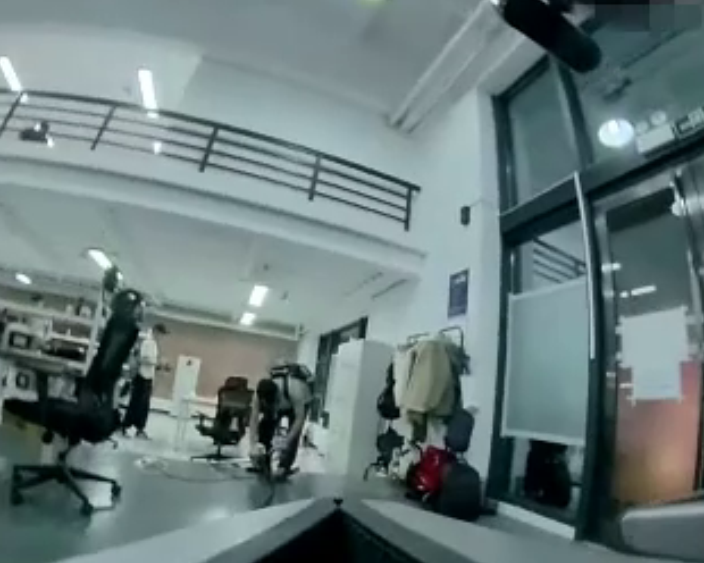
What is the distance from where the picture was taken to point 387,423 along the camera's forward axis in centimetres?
379.4

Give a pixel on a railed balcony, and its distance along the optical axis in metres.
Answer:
(132, 130), 3.588 metres

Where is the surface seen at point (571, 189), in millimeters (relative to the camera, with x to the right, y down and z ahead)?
(1832, -814, 2642)

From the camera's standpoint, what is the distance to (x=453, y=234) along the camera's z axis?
373.2cm

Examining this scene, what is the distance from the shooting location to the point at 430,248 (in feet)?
13.48

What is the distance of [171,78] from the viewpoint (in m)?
5.37

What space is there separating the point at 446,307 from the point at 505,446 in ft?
4.84

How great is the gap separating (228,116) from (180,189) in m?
1.39

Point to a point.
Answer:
(341,518)

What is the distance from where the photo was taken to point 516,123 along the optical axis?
374.2 centimetres

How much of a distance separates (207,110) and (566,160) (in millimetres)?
4114

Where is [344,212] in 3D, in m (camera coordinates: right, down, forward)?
(-0.088, -0.794, 3.922)

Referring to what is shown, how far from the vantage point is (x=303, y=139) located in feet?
14.44

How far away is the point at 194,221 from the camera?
351.8cm

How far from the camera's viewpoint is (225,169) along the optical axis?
385.9cm

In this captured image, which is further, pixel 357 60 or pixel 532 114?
pixel 357 60

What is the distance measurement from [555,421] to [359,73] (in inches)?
200.15

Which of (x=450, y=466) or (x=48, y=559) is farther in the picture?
(x=450, y=466)

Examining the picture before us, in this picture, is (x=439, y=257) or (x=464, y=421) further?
(x=439, y=257)
